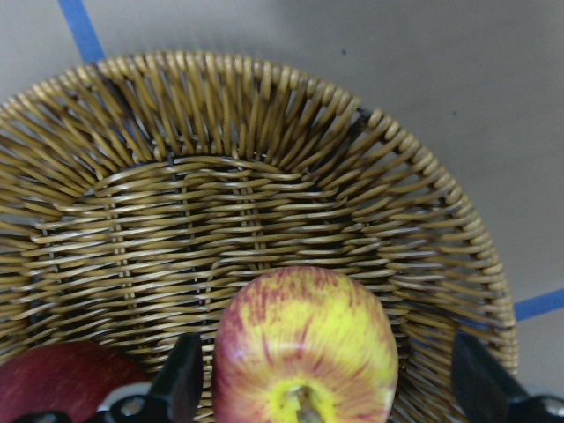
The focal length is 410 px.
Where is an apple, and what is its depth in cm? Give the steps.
Location: (306, 352)
Opposite edges: (215, 345), (395, 345)
Apparent size = 395 - 215 = 180 px
True size ≈ 6.6 cm
Depth = focal length × true size / apparent size = 410 × 6.6 / 180 = 15.0 cm
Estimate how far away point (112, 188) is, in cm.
18.5
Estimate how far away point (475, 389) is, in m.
0.12
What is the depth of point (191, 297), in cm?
19.9
